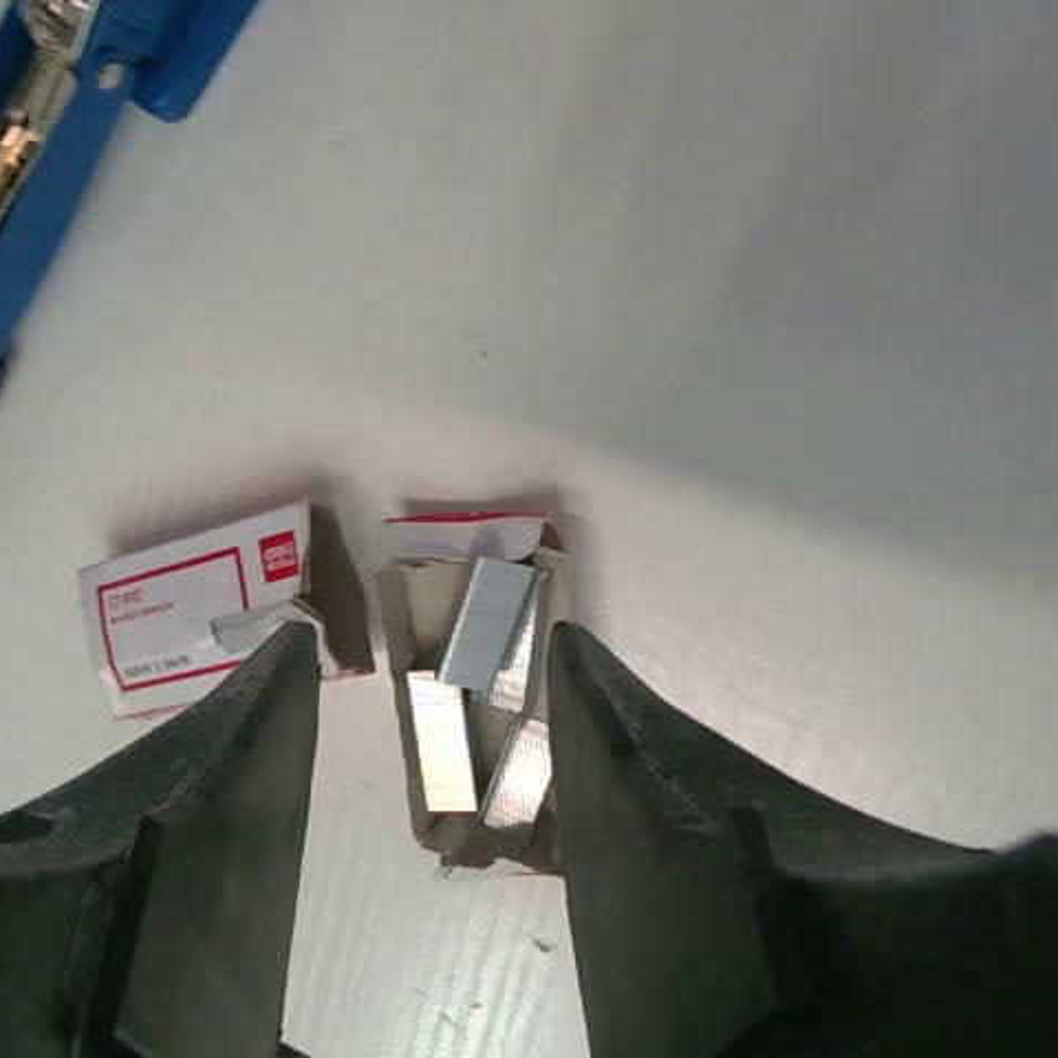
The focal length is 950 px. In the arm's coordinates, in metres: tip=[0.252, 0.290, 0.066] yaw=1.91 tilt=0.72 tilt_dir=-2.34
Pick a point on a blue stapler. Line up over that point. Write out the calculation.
Blue stapler: pixel (87, 56)
Where the gripper would land: (524, 551)
Gap right in the picture ≈ -0.081 m
Gap up in the picture ≈ 0.097 m
Picture right, in the arm's axes = (cos(yaw), sin(yaw)) = (cos(1.91), sin(1.91)) = (-0.333, 0.943)
Picture up, in the arm's axes = (-sin(yaw), cos(yaw)) = (-0.943, -0.333)
Move = gap right × picture right + gap up × picture up = -0.081 × (-0.333, 0.943) + 0.097 × (-0.943, -0.333) = (-0.064, -0.109) m
Goal = tip + move = (0.252, 0.290) + (-0.064, -0.109) = (0.188, 0.181) m
Length of the move = √((-0.064)² + (-0.109)²) = 0.126 m
Lined up already (within 0.02 m)? 0.126 ≥ 0.02, so no
